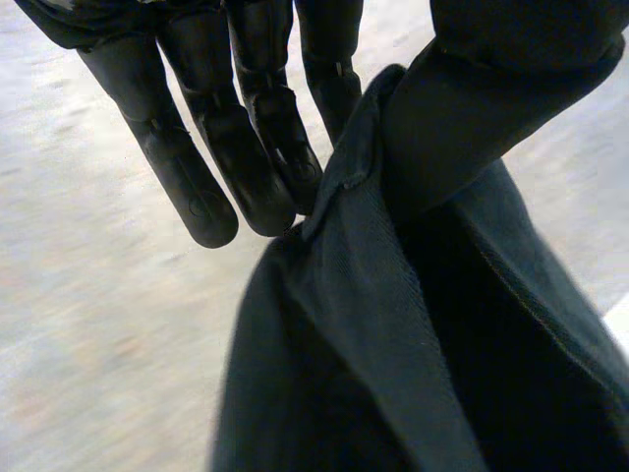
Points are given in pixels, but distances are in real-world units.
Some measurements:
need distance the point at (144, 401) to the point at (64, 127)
~46 centimeters.
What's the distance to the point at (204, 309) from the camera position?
~59 centimeters.
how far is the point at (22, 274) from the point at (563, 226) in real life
~91 centimeters.
